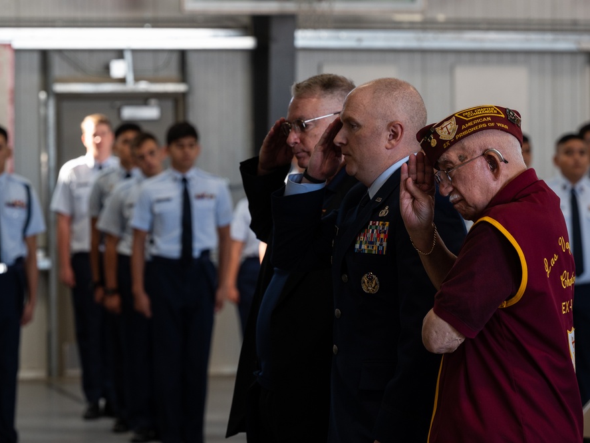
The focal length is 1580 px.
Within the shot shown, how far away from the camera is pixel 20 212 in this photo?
995cm

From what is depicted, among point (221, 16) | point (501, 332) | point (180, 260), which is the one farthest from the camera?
point (221, 16)

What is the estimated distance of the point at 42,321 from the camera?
597 inches

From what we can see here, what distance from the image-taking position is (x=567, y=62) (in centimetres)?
1633

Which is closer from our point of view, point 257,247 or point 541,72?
point 257,247

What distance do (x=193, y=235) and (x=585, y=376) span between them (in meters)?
2.70

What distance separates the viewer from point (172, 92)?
1544 centimetres

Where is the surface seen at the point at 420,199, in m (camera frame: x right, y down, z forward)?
(0.28, -0.05, 3.50)

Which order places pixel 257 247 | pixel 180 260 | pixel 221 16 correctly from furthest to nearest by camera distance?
1. pixel 221 16
2. pixel 257 247
3. pixel 180 260

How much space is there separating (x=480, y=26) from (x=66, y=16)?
4.26m

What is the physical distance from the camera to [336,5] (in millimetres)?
13324

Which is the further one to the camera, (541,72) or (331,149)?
(541,72)

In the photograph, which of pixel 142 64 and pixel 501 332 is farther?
pixel 142 64

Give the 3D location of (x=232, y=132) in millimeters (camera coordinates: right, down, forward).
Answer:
(-618, -874, 15578)

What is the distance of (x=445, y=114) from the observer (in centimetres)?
1604

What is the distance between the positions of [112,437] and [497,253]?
799cm

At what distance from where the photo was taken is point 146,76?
50.8ft

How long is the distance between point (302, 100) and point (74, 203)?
342 inches

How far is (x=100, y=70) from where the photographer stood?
1532cm

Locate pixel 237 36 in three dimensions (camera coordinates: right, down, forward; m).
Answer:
(-0.56, -1.82, 15.51)

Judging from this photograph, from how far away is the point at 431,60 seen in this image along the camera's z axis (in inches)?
632

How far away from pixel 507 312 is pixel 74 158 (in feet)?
41.4

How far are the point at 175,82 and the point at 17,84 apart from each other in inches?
60.3
